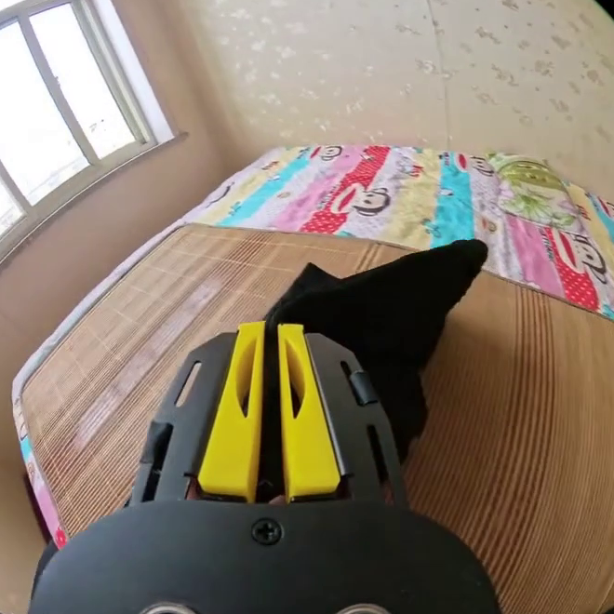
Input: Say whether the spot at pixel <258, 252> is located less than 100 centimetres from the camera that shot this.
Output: Yes.
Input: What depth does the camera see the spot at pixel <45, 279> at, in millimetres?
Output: 800 millimetres.
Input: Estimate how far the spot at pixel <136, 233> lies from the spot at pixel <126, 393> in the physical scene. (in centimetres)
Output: 110.3 centimetres.
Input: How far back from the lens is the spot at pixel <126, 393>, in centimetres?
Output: 40.3 centimetres.
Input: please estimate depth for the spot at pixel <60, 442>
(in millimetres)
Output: 326 millimetres.
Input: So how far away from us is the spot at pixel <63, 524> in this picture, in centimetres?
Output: 20.8 centimetres.
